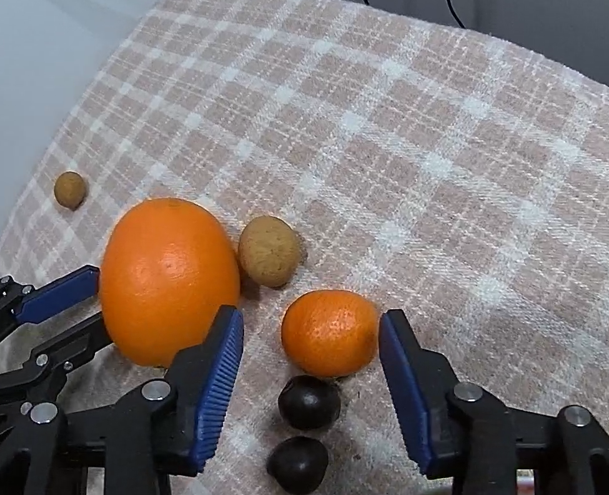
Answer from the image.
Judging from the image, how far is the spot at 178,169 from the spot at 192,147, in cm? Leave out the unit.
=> 1.6
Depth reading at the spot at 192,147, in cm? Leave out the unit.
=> 22.1
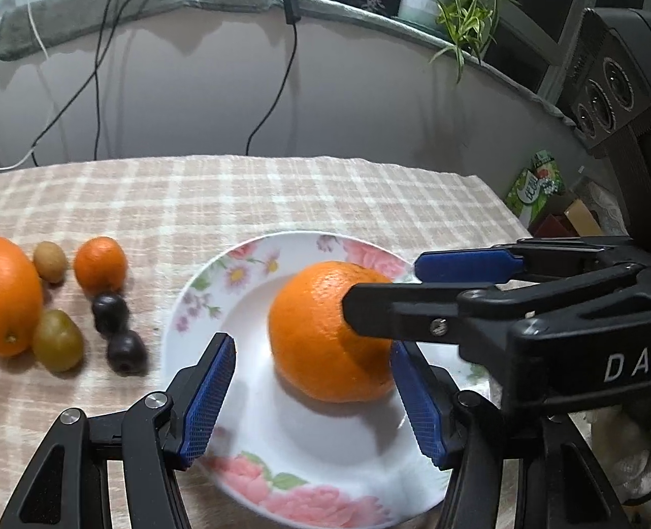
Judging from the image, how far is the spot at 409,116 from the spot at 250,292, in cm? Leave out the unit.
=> 48.8
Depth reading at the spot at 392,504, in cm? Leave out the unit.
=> 10.3
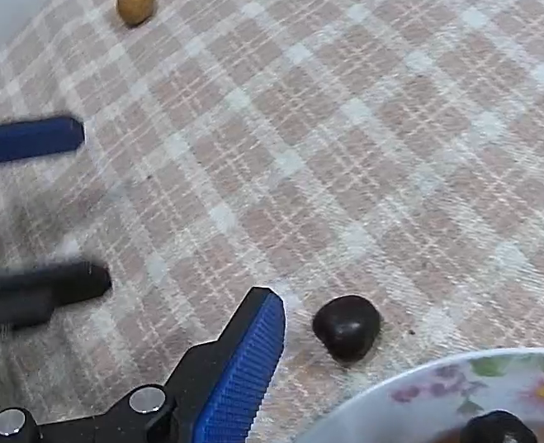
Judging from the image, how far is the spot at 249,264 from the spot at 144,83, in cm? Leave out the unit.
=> 12.9
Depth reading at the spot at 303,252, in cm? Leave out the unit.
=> 21.5
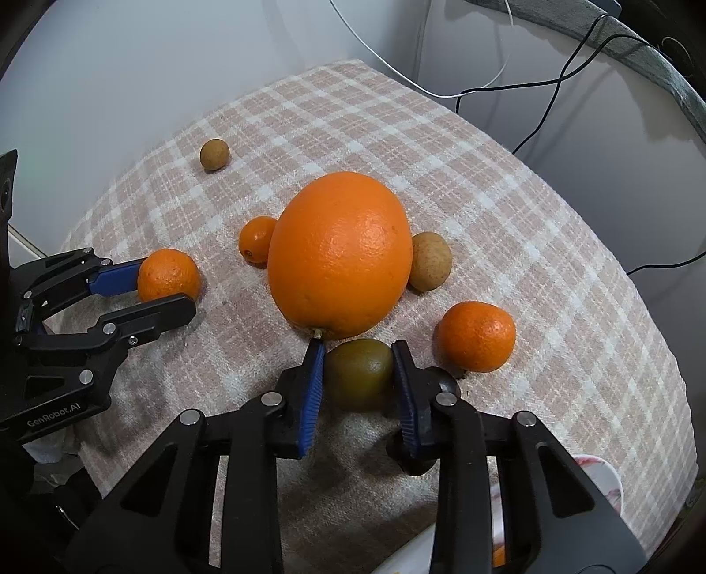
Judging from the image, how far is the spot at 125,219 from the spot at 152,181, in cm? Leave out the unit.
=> 4.2
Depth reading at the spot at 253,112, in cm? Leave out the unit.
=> 21.8
